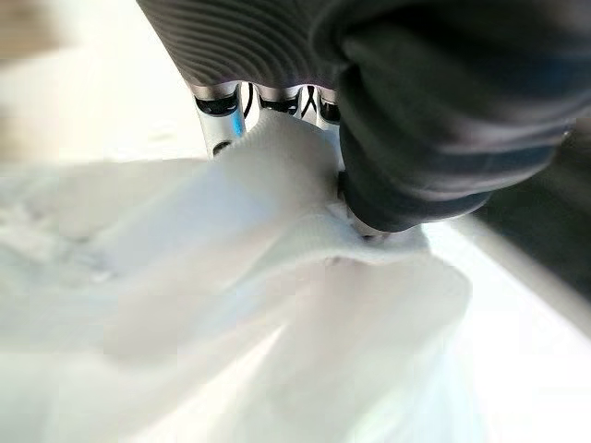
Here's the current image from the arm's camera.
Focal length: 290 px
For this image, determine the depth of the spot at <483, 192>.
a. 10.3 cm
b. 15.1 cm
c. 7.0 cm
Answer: c
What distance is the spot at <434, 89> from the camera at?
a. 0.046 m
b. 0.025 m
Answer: a
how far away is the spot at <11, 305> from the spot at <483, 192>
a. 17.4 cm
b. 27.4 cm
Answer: b
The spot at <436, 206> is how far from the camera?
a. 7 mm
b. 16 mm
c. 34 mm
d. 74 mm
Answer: d
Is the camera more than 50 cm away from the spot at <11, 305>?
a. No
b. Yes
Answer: a
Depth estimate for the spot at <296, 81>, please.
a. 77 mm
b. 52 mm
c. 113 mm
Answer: a
